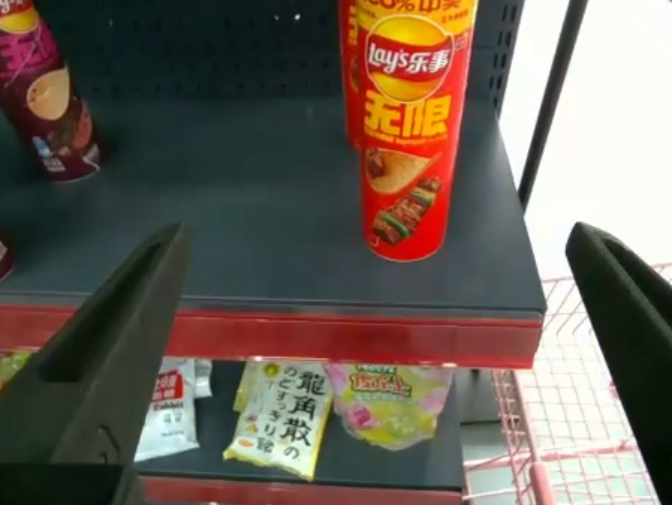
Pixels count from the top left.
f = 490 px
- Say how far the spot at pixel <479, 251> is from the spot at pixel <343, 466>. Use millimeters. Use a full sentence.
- The distance from the spot at pixel <479, 251> to the spot at pixel <343, 466> is 438 mm.
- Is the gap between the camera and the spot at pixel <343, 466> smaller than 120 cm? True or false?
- true
